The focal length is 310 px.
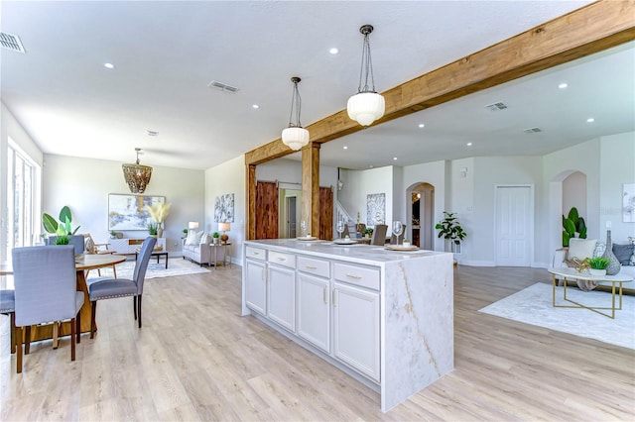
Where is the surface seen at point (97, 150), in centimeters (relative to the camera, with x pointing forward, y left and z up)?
(761, 546, 152)

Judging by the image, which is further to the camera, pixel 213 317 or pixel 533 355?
pixel 213 317

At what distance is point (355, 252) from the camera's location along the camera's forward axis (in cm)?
268

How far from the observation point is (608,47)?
2.32 metres

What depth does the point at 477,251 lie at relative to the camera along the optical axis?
26.7 feet

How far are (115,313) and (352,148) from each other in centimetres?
543

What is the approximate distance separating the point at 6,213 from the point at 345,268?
17.5 ft

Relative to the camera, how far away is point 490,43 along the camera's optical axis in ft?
9.16

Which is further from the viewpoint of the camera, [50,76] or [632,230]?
[632,230]

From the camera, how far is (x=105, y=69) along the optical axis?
3373 mm

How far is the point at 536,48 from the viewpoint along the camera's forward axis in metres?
2.54

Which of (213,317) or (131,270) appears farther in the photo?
(131,270)

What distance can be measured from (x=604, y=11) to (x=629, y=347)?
10.1ft

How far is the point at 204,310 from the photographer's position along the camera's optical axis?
4211 mm

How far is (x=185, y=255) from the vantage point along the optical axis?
9.05 m

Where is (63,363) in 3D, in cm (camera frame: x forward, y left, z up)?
(267, 221, -133)

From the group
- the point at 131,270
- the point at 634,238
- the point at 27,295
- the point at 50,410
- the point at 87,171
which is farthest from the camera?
the point at 87,171

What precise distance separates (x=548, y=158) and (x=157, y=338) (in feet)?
29.5

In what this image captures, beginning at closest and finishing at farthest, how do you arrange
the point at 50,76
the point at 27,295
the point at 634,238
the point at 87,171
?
the point at 27,295 < the point at 50,76 < the point at 634,238 < the point at 87,171

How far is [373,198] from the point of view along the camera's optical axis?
10.1m

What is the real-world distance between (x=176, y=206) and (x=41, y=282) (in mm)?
7808

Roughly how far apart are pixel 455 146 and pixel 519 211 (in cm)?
281

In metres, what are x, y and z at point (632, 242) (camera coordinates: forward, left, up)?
(5.52, -5.67, -0.56)
